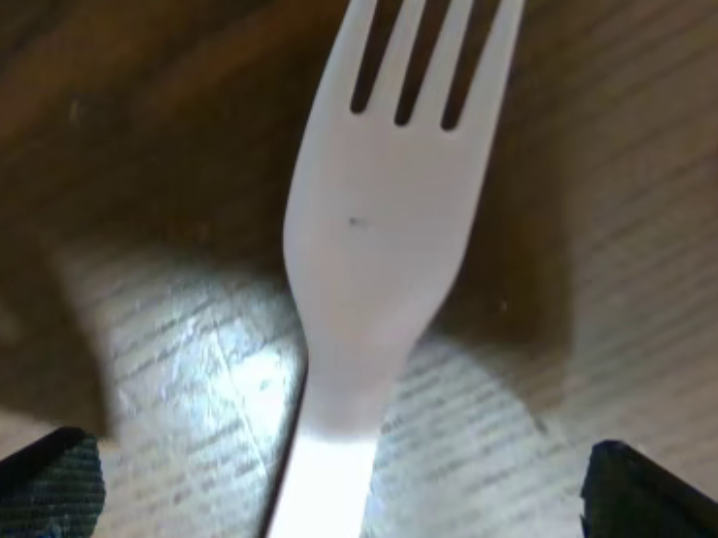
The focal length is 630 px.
(1) my fingertips and the thin white utensil near (389, 177), less than 2 cm apart? Reply YES or NO.
Solution: NO
